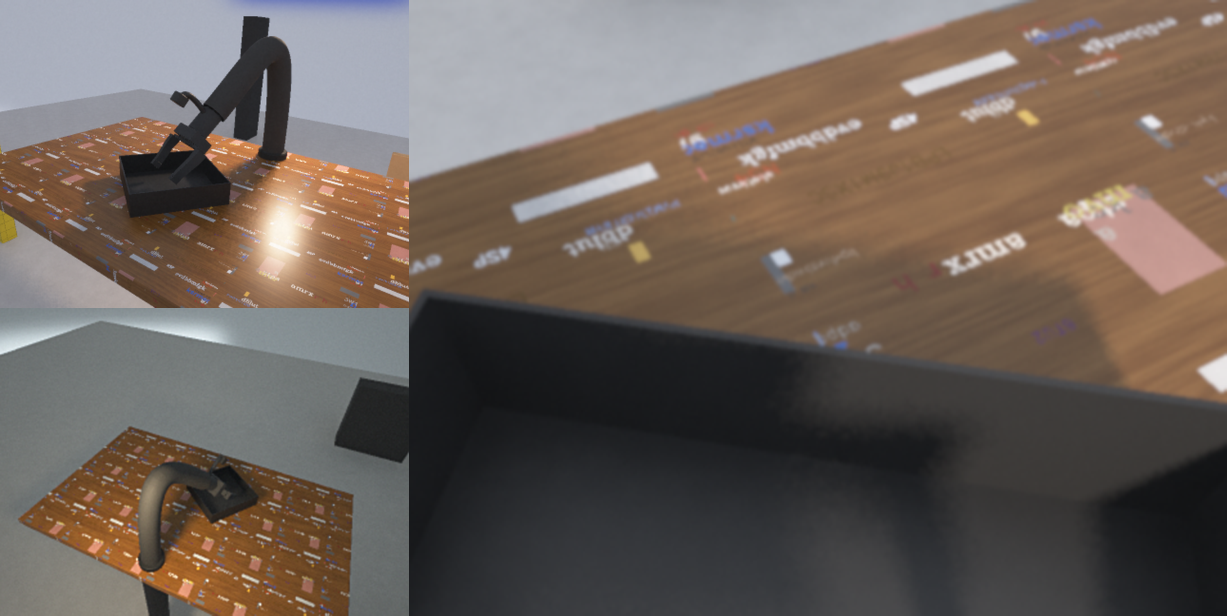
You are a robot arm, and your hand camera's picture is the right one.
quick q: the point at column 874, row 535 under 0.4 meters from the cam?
yes
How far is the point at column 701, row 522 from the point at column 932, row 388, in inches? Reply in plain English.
The segment joining the point at column 701, row 522 and the point at column 932, row 388 has a length of 2.9 inches.
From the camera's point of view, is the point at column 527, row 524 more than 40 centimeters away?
no
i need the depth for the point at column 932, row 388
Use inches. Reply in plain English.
Looking through the camera, the point at column 932, row 388 is about 7.6 inches away.
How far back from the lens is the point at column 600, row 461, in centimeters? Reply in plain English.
The point at column 600, row 461 lies at roughly 22.2 centimeters from the camera.
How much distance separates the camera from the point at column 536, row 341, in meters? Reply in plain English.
Relative to the camera, the point at column 536, row 341 sits at a depth of 0.202 meters.
